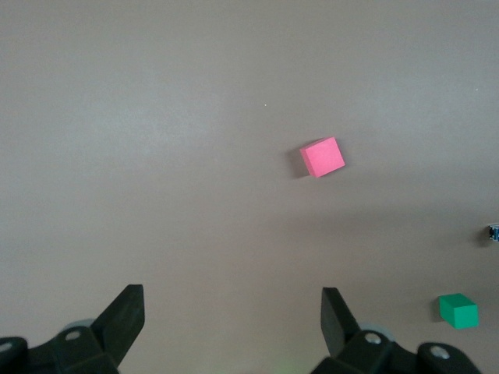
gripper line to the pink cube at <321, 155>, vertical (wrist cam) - 4 in up
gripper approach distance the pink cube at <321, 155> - 16 in
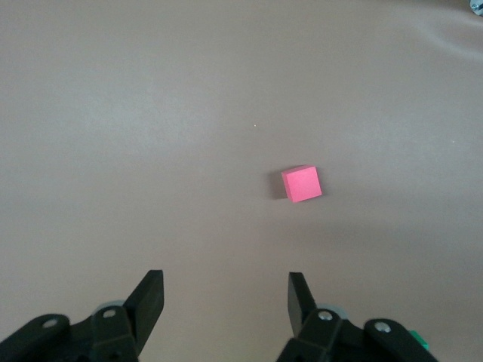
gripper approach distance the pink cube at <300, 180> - 16 in
